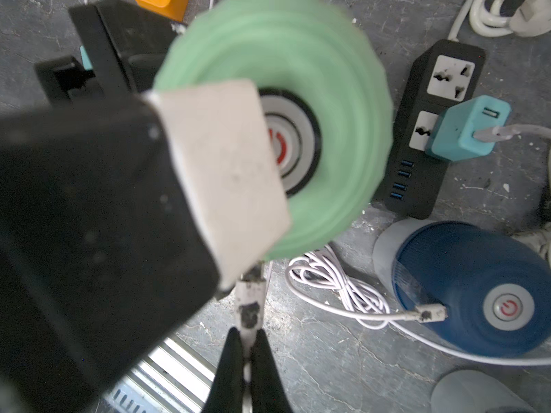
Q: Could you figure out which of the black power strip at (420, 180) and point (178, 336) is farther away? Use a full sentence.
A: Of the black power strip at (420, 180) and point (178, 336), the more remote from the camera is point (178, 336).
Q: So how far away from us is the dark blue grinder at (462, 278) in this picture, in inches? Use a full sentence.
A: Relative to the camera, the dark blue grinder at (462, 278) sits at a depth of 6.8 inches.
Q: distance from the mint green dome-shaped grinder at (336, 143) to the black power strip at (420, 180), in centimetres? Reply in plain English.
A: Straight-line distance, the mint green dome-shaped grinder at (336, 143) to the black power strip at (420, 180): 21.9 centimetres.
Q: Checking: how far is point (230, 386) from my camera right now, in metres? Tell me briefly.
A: Measured from the camera, point (230, 386) is 0.064 metres away.
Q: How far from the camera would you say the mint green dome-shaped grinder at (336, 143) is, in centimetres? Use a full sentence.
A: From where the picture was taken, the mint green dome-shaped grinder at (336, 143) is about 6.7 centimetres away.
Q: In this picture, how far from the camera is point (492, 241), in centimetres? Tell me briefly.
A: The camera sees point (492, 241) at a depth of 18.3 centimetres.
